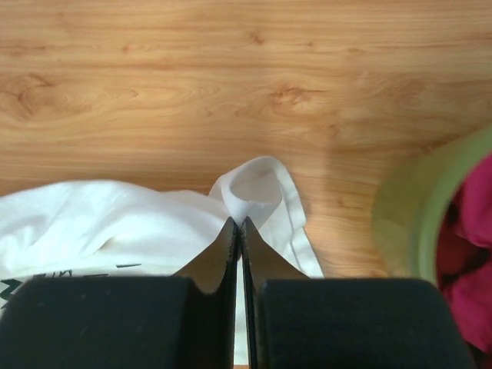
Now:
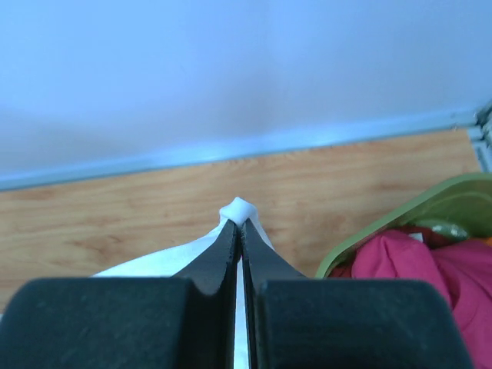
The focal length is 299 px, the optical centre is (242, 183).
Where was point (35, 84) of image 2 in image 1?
out of view
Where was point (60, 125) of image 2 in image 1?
out of view
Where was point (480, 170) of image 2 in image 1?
out of view
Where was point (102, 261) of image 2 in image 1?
[23, 116]
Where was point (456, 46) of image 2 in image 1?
out of view
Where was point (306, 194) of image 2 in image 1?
[367, 36]
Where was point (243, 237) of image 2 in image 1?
on the gripper
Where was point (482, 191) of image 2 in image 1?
out of view
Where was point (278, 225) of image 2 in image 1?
[312, 85]
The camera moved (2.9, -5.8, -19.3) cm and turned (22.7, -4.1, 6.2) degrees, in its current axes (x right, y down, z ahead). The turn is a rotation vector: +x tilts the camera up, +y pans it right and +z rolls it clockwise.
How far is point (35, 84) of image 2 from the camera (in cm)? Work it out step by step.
In image 1: out of view, so can't triangulate
Estimated depth ≈ 40.5 cm
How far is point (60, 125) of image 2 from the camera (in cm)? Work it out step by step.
In image 1: out of view, so can't triangulate
Estimated depth ≈ 49.8 cm
